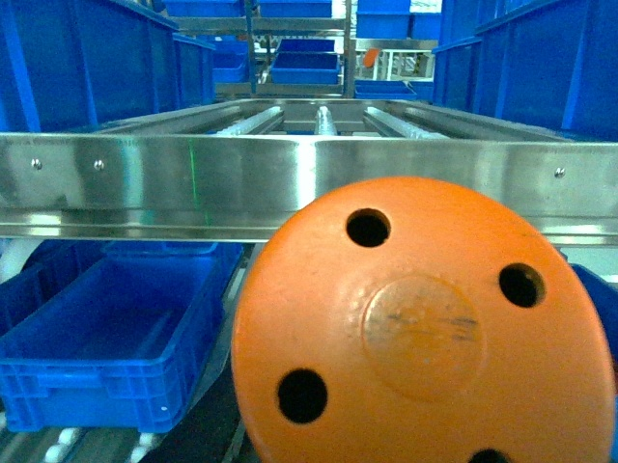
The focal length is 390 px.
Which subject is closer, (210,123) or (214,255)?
(210,123)

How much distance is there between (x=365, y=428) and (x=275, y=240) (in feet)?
0.122

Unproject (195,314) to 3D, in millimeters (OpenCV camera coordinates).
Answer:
(-252, 156, 808)

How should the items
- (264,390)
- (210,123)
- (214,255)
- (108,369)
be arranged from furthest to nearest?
1. (214,255)
2. (210,123)
3. (108,369)
4. (264,390)

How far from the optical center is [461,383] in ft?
0.210

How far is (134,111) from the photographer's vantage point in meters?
0.601

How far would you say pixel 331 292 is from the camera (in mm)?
70

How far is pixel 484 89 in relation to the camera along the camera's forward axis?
2.328 feet

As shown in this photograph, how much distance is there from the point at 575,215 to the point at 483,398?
36.1cm

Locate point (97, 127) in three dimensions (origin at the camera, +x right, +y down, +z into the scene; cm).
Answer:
(-25.9, -13.3, 45.5)

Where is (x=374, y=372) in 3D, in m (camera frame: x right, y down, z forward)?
(0.010, 0.023, 0.066)

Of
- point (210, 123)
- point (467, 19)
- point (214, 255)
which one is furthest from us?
point (214, 255)

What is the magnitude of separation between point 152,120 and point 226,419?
0.540 meters

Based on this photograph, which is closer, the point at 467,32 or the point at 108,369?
the point at 108,369

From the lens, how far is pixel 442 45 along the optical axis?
107.5 cm

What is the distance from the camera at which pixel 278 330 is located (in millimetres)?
69

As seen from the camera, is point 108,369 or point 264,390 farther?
point 108,369

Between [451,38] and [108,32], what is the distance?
843 millimetres

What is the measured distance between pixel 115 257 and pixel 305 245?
1.092 metres

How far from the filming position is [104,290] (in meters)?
1.000

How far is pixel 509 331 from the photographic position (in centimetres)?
6.6

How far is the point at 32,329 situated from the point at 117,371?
0.259m

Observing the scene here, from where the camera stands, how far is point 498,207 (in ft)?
0.258
